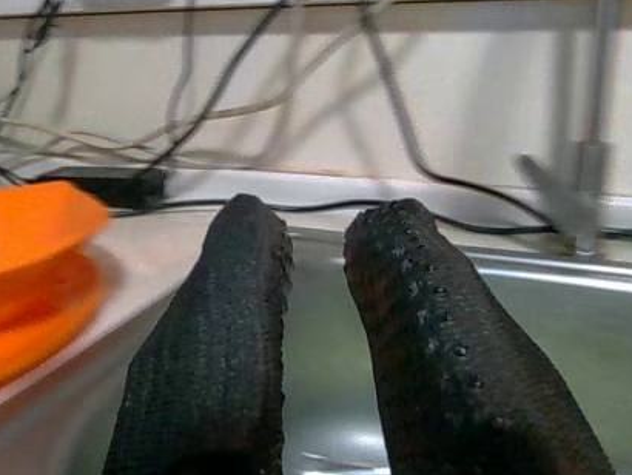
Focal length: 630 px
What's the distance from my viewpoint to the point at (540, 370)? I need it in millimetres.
66 millimetres.
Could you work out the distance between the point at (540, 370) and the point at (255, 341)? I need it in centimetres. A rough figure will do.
3 centimetres.
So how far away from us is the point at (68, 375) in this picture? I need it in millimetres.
319 millimetres.
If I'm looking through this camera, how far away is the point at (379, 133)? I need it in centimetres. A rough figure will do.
58 centimetres.
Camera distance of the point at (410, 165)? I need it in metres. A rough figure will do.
0.58 metres.
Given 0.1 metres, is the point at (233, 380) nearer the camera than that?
Yes.
